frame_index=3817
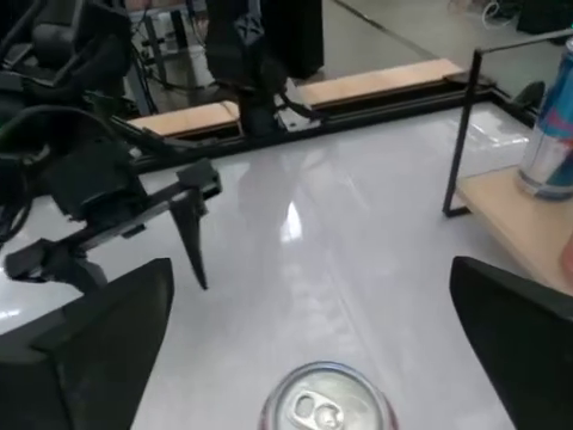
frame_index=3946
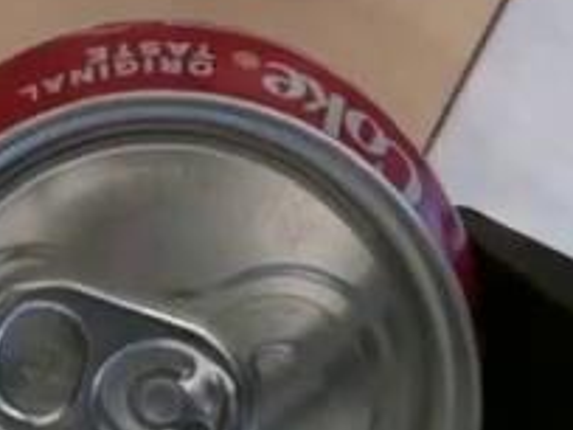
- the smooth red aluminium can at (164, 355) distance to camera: 3.4 inches
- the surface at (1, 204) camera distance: 3.2 inches
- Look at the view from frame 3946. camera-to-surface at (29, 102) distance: 3.2 inches
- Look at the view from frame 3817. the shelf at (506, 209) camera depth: 14.3 inches
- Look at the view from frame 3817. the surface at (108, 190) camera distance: 10.3 inches
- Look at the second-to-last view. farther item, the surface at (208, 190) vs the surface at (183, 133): the surface at (183, 133)
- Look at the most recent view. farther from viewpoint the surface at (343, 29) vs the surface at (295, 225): the surface at (343, 29)
